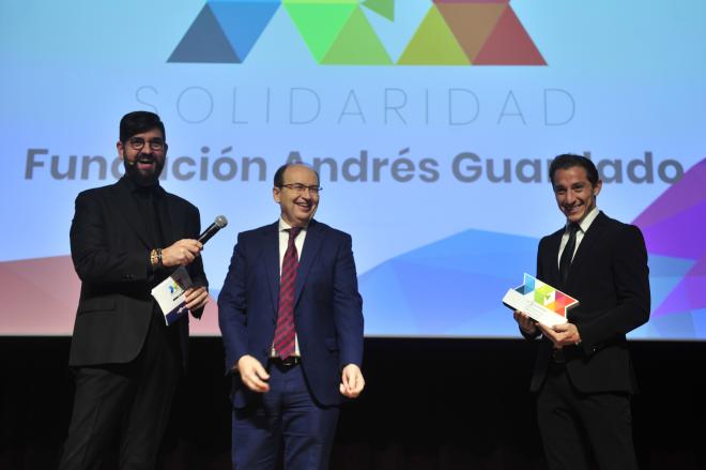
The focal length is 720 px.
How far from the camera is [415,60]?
3564 millimetres

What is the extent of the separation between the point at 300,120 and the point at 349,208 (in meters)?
0.50

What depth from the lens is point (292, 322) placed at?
2.26 metres

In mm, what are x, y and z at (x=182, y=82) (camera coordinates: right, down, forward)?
(-839, -747, 3564)

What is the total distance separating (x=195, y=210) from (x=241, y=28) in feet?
4.18

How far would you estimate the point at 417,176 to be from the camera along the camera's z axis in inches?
135

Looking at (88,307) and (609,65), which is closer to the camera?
(88,307)

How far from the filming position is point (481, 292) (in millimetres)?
3320

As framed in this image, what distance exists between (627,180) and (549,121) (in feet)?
1.50

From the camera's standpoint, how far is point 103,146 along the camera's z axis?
348 centimetres

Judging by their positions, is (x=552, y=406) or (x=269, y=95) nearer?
(x=552, y=406)

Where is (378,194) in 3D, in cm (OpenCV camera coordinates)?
(12, -19, 343)

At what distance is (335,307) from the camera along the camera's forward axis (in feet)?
7.68

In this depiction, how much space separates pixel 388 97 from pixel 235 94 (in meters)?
0.75

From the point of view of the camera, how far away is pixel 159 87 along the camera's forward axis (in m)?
3.55

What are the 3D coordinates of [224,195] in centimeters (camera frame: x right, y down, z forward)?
(-61, -19, 343)

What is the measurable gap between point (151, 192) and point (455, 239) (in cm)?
142

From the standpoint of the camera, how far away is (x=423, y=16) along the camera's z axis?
142 inches

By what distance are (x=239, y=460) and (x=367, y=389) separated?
5.92ft

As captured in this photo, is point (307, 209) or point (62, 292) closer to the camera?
point (307, 209)

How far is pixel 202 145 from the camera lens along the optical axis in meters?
3.49
